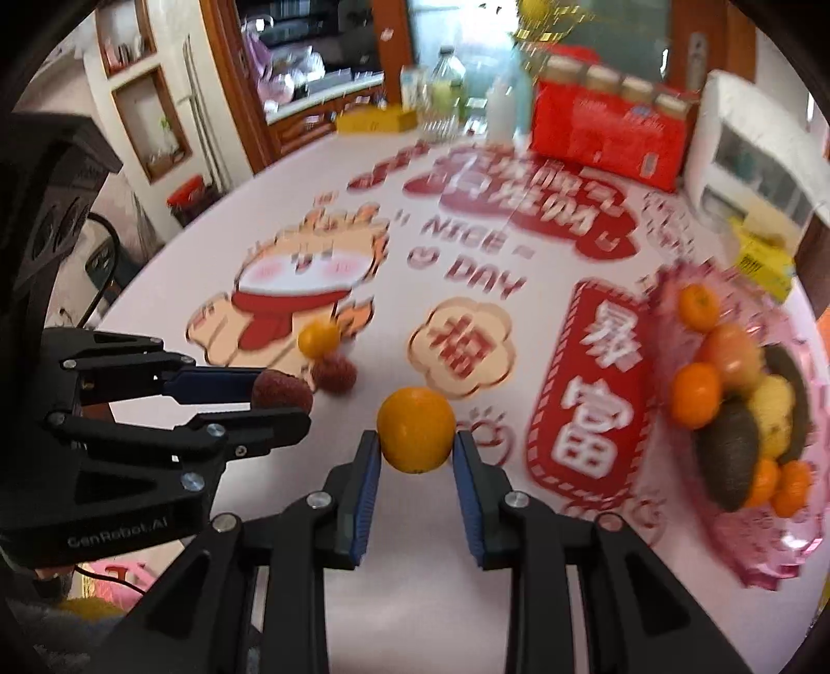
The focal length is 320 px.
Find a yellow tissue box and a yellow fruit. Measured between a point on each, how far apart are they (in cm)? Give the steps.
Yellow tissue box: pixel (364, 120), depth ≈ 56.3 cm
Yellow fruit: pixel (416, 420), depth ≈ 11.0 cm
Difference in the image plane ≈ 56.8 cm
Depth difference = 56.3 - 11.0 = 45.3 cm
Total distance = √(difference in the image plane² + depth difference²) = √(56.8² + 45.3²) = 72.7 cm
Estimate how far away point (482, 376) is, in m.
0.227
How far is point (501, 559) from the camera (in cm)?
6.5
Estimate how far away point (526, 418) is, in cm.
20.6
